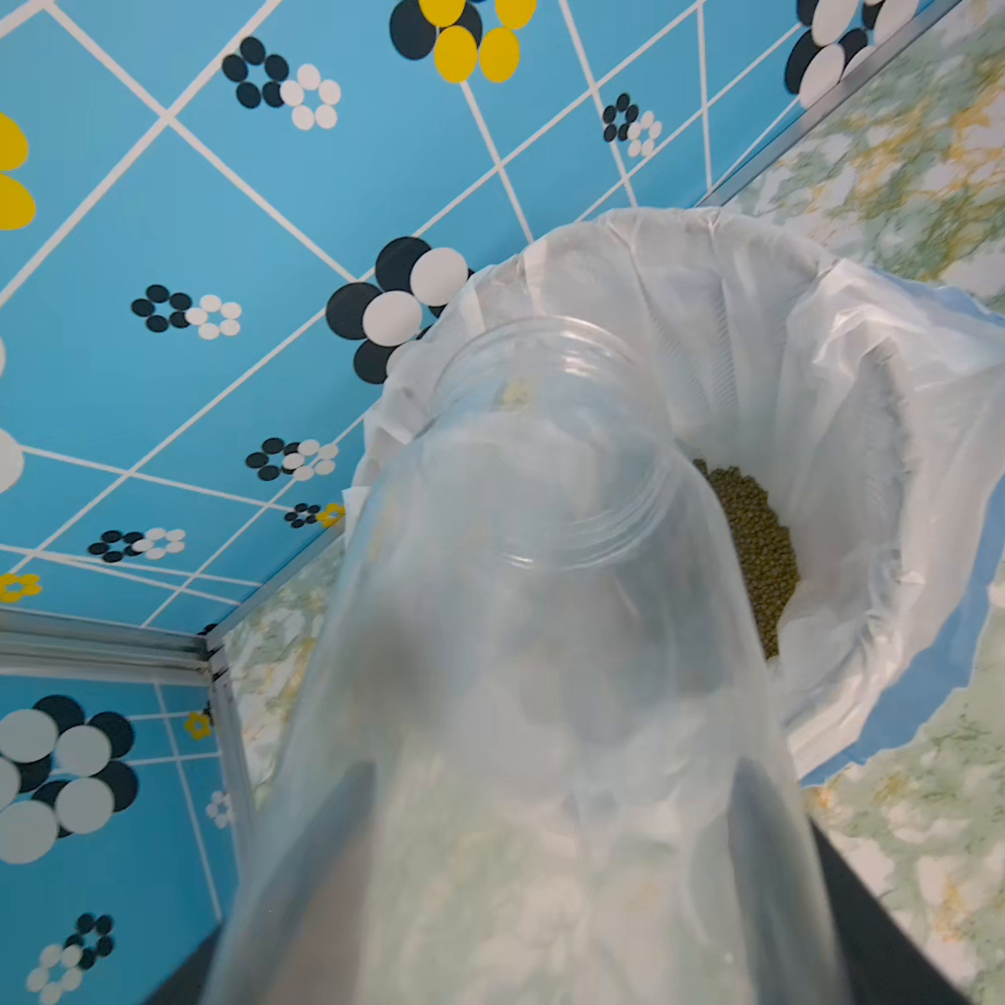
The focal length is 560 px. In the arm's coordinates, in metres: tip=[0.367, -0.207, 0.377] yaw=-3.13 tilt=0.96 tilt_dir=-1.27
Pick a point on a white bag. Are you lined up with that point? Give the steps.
White bag: pixel (840, 378)
Going straight down, the gripper lands at: (739, 761)
Offset right in the picture ≈ 0.076 m
Offset up in the picture ≈ 0.125 m
Picture right, in the arm's axes = (cos(yaw), sin(yaw)) = (cos(-3.13), sin(-3.13)) = (-1.000, -0.012)
Picture up, in the arm's axes = (-sin(yaw), cos(yaw)) = (0.012, -1.000)
Move = offset right × picture right + offset up × picture up = 0.076 × (-1.000, -0.012) + 0.125 × (0.012, -1.000) = (-0.074, -0.126) m
Goal = tip + move = (0.367, -0.207) + (-0.074, -0.126) = (0.293, -0.333) m
Distance to move = √((-0.074)² + (-0.126)²) = 0.146 m
Lined up (within 0.02 m)? 0.146 ≥ 0.02, so no
